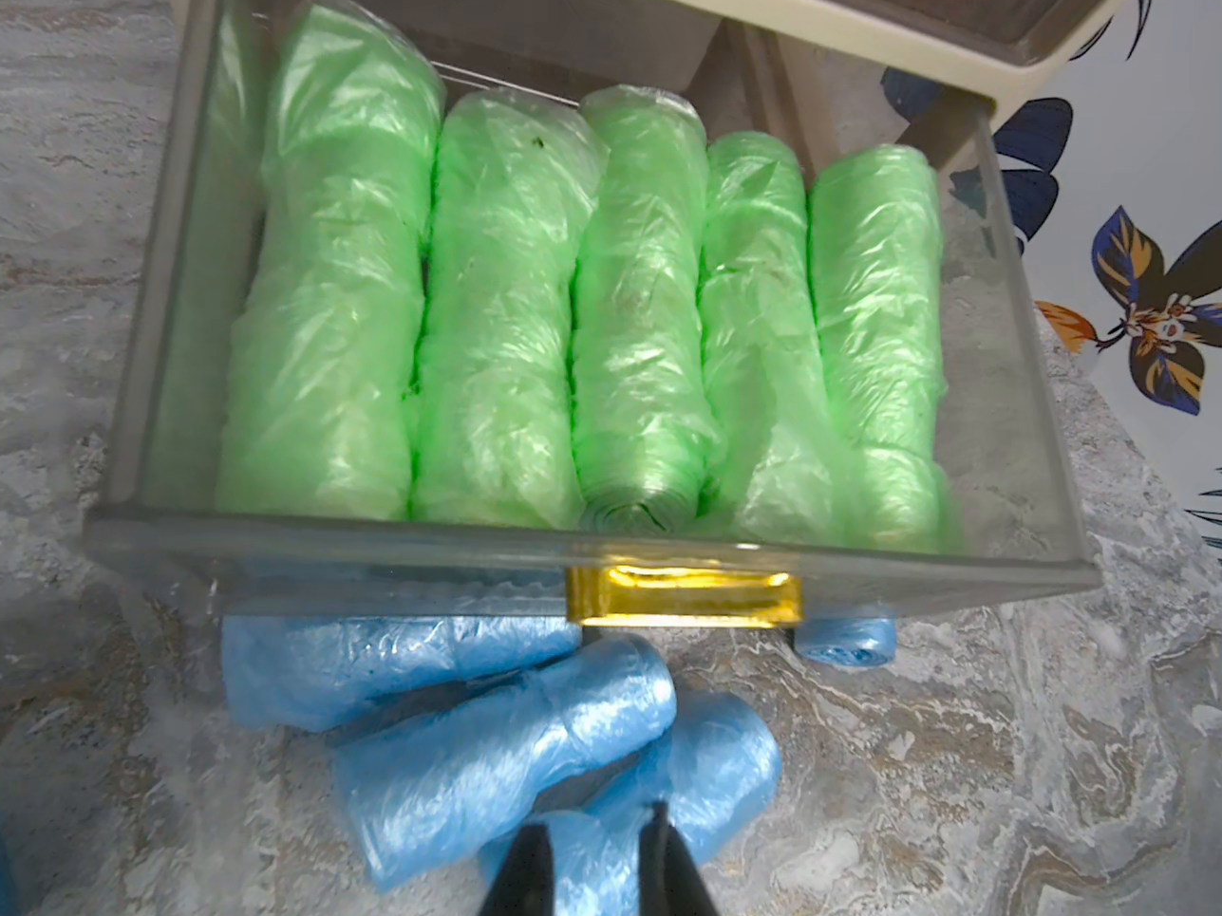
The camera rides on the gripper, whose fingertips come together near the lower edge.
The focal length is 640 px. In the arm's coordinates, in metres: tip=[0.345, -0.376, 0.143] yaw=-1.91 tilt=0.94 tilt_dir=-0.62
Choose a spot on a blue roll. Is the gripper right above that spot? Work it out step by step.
Blue roll: at (441, 781)
Going straight down, the gripper lands at: (483, 838)
Gap right in the image ≈ -0.013 m
Gap up in the image ≈ 0.013 m
Image right, in the arm's axes = (cos(yaw), sin(yaw)) = (cos(-1.91), sin(-1.91)) = (-0.333, -0.943)
Image up, in the arm's axes = (-sin(yaw), cos(yaw)) = (0.943, -0.333)
Move = gap right × image right + gap up × image up = -0.013 × (-0.333, -0.943) + 0.013 × (0.943, -0.333) = (0.017, 0.008) m
Goal = tip + move = (0.345, -0.376) + (0.017, 0.008) = (0.362, -0.368) m
Length of the move = √(0.017² + 0.008²) = 0.019 m
Lined up (within 0.02 m)? 0.019 < 0.02, so yes
